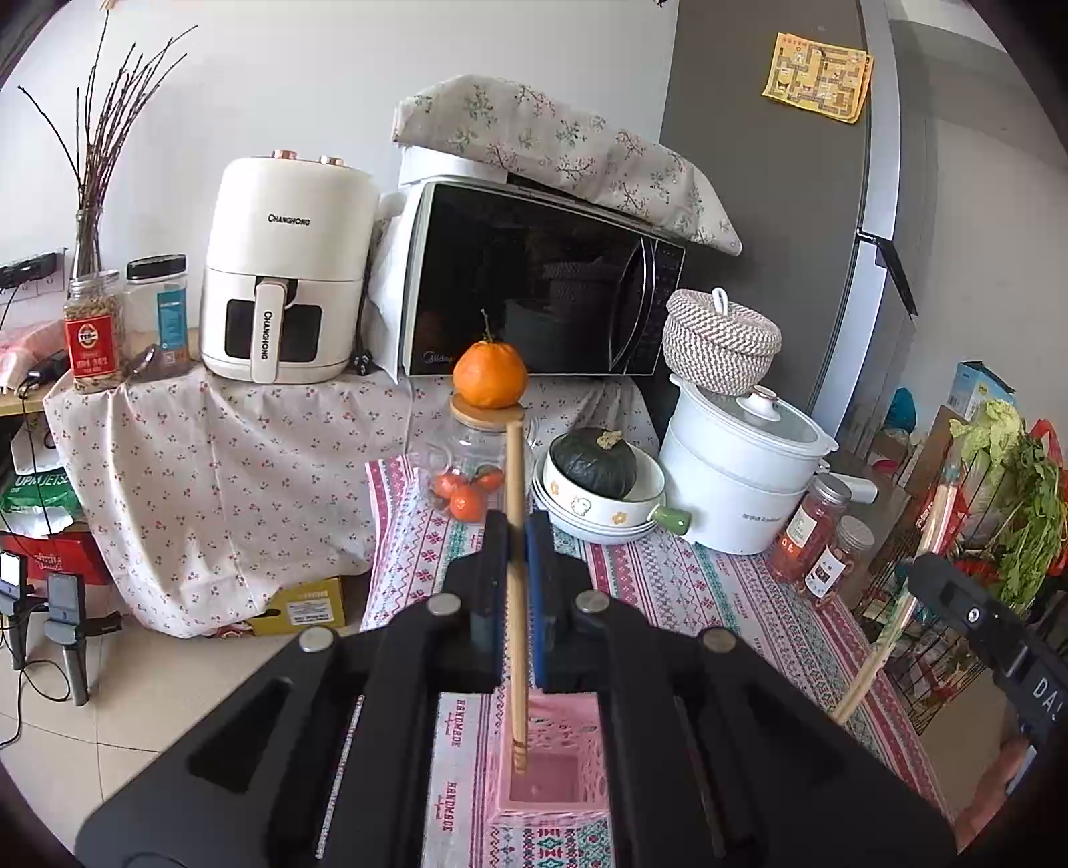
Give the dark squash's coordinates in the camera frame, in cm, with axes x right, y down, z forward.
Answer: (8.7, 4.3, 44.4)
